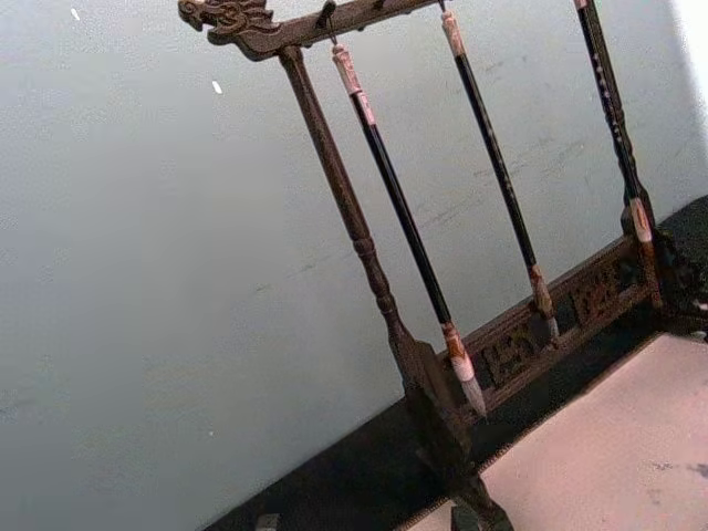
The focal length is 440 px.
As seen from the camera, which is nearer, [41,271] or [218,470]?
[41,271]

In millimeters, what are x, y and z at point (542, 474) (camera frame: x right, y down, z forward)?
(135, 155, 312)

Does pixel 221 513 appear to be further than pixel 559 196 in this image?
No

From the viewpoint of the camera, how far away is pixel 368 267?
0.276 m

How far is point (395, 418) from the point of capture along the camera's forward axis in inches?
16.89

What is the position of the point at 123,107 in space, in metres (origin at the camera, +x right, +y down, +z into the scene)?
(-0.186, -0.121, 0.346)

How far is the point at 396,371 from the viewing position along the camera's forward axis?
451 millimetres

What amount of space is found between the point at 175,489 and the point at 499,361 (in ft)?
1.032

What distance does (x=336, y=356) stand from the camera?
0.431m

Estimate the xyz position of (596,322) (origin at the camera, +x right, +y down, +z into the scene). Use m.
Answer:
(0.195, 0.052, 0.351)

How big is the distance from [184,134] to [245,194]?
0.069m

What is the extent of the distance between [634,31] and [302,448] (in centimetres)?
59.8

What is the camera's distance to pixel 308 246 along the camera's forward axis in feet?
1.338

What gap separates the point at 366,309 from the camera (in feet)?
1.428

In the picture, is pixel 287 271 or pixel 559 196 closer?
pixel 287 271

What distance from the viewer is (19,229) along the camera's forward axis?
333 mm

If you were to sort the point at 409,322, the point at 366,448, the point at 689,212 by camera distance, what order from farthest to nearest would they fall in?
the point at 689,212, the point at 409,322, the point at 366,448

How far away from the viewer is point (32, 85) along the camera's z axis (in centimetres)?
32.4

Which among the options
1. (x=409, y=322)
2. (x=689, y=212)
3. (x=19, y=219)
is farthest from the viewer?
(x=689, y=212)

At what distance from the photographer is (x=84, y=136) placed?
0.340m

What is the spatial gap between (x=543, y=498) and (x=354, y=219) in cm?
23.0

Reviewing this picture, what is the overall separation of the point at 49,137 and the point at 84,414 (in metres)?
0.227

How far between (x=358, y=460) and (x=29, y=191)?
351mm
